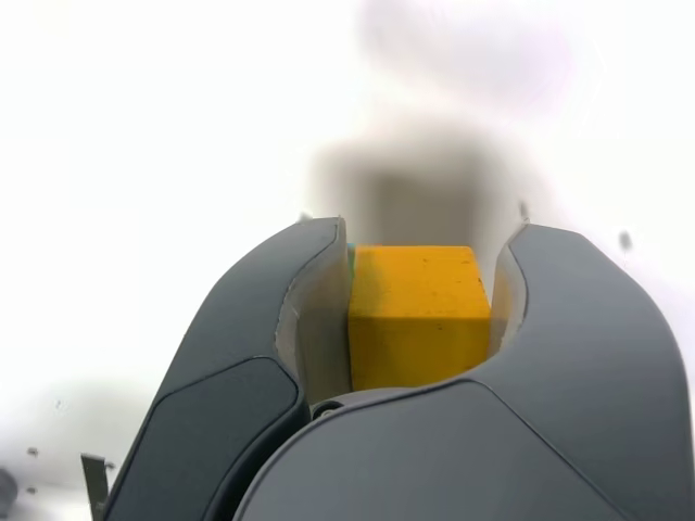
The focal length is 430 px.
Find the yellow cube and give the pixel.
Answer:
[418,315]

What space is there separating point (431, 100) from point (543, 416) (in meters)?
0.160

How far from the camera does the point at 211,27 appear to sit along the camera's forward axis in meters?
0.176

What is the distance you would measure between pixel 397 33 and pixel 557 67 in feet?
0.225

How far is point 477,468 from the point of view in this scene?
5.2 cm

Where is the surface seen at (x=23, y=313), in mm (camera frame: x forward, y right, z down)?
(271, -207, 34)

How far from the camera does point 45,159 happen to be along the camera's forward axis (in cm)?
21.3

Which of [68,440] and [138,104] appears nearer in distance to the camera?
[138,104]

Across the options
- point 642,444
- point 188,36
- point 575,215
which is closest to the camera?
point 642,444

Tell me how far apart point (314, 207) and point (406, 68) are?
0.258 feet

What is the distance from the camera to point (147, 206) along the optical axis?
22.4 centimetres

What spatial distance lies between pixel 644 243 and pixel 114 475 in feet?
1.423

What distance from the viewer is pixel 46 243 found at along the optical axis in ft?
0.790

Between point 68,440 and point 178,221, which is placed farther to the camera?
point 68,440

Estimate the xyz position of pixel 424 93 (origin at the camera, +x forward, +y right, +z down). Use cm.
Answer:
(18.5, 3.5, -7.3)

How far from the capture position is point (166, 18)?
176mm

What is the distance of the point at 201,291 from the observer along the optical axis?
252mm

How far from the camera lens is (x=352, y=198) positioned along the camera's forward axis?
0.701 ft
